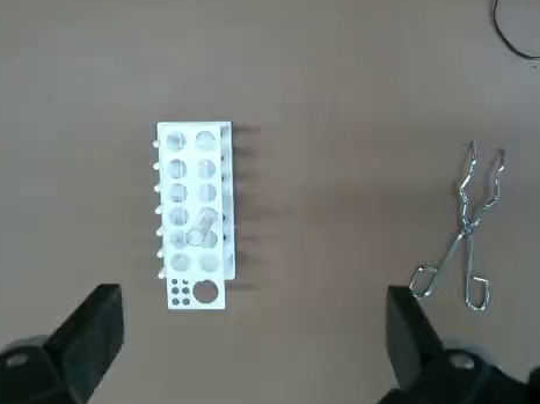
How far is the tube rack seen at [195, 212] from where the picture was taken in centimetres?

~52.7 cm.

Determine the length of the tube rack seen at [195, 212]. I need it in centimetres.

~22.6 cm.

